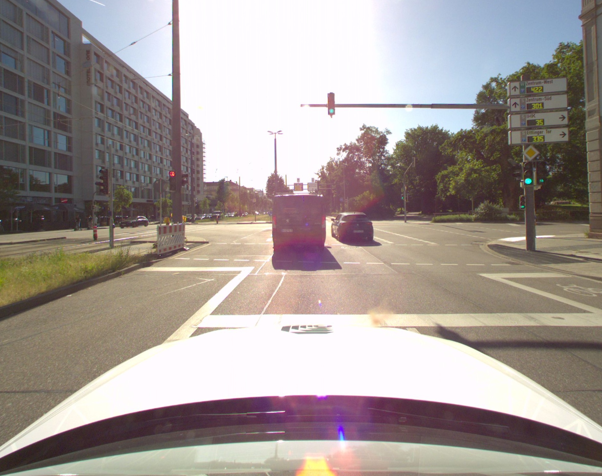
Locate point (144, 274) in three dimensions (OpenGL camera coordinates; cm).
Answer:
(-397, -88, -803)

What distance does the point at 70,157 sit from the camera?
1971 inches

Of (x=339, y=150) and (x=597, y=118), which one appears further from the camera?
(x=339, y=150)

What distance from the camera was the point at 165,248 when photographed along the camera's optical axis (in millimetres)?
10908

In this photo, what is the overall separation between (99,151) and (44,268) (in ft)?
191

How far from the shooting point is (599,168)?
12.3 m

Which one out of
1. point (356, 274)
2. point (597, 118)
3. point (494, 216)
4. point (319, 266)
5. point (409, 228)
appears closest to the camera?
point (356, 274)

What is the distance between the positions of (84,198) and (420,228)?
54.8 meters

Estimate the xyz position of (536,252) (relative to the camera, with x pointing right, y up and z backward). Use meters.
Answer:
(7.82, -0.47, -10.34)

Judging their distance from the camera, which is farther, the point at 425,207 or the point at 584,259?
the point at 425,207

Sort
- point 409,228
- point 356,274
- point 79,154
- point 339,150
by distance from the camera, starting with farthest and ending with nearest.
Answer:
point 339,150, point 79,154, point 409,228, point 356,274

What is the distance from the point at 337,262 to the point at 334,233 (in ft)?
27.8

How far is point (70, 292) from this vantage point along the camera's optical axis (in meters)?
6.16

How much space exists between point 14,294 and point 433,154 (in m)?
63.4

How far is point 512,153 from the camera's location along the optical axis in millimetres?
36373

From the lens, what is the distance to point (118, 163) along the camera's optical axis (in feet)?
197

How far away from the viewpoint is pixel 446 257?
1023cm

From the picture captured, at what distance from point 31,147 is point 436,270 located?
55841 millimetres

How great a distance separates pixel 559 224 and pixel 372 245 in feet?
59.2

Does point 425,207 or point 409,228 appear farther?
point 425,207

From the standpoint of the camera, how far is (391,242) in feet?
47.5

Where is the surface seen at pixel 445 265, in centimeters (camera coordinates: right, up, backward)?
(411, -73, -889)

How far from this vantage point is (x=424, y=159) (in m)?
59.3
